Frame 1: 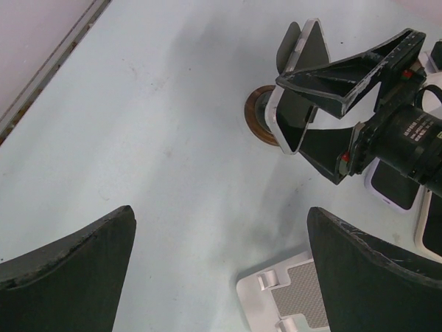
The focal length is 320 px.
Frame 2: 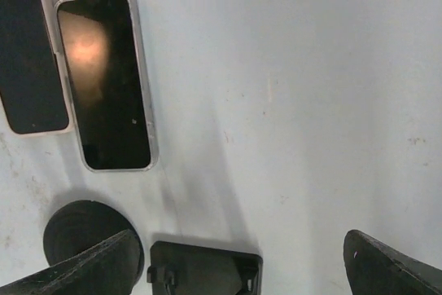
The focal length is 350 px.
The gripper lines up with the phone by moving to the left.
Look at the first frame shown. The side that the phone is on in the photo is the right.
